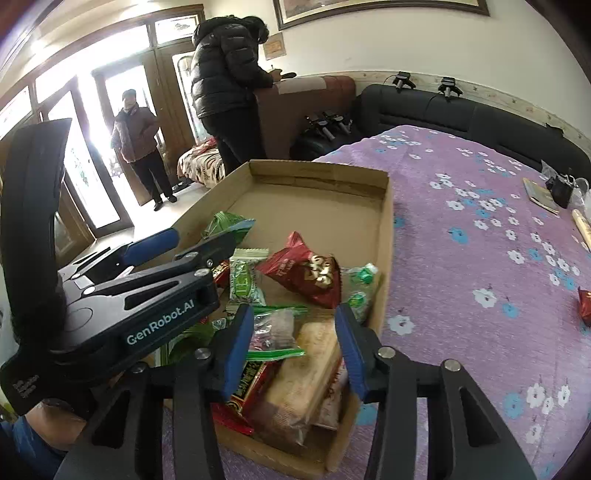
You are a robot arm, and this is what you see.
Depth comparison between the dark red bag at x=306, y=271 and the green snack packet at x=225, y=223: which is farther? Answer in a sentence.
That would be the green snack packet.
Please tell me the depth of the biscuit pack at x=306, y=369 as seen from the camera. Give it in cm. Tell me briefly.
Somewhere near 11.8 centimetres.
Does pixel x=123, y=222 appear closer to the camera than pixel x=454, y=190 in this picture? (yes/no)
No
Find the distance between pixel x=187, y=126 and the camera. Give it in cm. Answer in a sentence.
I'd estimate 242.5 centimetres.
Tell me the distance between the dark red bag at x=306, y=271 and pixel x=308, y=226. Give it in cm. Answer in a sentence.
It's about 9.3 centimetres.
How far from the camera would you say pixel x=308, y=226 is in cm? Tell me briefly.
Depth: 24.6 centimetres.
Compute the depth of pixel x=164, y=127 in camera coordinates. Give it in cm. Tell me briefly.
Maybe 221.6 centimetres.
